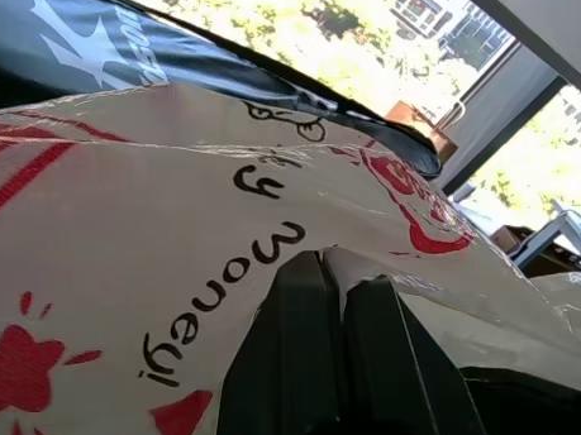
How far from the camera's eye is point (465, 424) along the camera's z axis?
0.204 ft

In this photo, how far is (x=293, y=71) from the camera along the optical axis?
62.7 centimetres

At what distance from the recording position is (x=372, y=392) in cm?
6.2

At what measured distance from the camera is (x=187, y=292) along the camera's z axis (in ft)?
0.393

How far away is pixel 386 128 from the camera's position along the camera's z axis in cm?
74.1

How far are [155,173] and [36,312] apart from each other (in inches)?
1.77

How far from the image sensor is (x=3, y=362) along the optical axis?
0.110m

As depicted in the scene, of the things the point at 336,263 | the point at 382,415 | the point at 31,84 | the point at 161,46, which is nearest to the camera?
the point at 382,415

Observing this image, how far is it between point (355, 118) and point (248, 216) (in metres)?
0.561

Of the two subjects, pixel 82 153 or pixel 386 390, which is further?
pixel 82 153

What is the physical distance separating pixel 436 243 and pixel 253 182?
5.3 cm

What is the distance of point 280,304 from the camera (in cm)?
7.8

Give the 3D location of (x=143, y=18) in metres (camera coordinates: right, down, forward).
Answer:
(-0.153, -0.208, 0.518)

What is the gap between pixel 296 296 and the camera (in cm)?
8.0

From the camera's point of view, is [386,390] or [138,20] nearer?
[386,390]

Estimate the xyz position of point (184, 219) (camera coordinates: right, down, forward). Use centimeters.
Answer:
(-2.7, 0.1, 12.7)

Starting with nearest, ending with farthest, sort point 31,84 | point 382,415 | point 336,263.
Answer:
point 382,415 → point 336,263 → point 31,84

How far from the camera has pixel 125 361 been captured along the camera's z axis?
11.2 cm

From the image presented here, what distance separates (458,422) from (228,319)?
65 millimetres

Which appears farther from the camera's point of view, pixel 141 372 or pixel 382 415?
pixel 141 372

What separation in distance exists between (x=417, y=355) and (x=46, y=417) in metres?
0.084

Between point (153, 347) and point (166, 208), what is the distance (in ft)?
0.117

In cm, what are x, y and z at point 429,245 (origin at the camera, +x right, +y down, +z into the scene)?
(3.8, 0.8, 13.8)
